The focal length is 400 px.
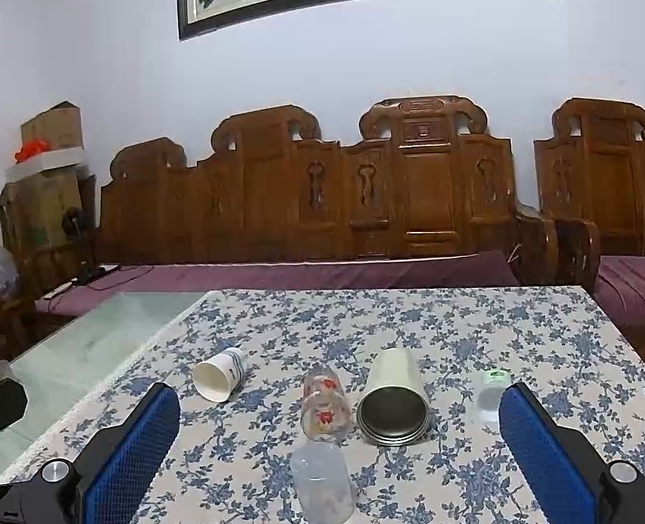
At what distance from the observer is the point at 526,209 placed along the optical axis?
1.238 metres

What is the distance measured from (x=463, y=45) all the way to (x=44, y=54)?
8.650ft

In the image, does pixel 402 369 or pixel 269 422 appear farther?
pixel 269 422

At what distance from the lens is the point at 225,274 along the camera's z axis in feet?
5.283

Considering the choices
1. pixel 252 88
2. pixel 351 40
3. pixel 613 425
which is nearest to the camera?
pixel 613 425

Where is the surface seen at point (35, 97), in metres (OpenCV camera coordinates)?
(-1.935, -1.122, 1.977)

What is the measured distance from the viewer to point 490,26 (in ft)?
4.352

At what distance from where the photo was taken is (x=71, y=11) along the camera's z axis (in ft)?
5.924

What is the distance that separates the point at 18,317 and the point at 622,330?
98.10 inches

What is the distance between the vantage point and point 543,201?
1.410 meters

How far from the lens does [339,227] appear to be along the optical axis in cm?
163.1

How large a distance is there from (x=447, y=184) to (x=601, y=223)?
67.7 cm

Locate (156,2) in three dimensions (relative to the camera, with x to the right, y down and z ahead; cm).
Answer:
(-90.7, -140.6, 166.6)

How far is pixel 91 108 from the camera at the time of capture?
196.3 cm

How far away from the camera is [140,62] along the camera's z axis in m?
1.795

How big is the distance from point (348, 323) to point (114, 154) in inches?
73.92

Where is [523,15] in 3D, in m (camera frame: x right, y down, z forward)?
(0.821, -1.045, 1.266)

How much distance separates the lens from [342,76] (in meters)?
1.563

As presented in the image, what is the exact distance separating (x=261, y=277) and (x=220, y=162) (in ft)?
2.088

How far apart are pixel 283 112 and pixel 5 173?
5.654 ft

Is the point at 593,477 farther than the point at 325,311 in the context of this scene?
No

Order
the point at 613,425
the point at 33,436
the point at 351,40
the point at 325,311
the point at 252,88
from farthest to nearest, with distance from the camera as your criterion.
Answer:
the point at 252,88 > the point at 351,40 > the point at 325,311 > the point at 33,436 > the point at 613,425
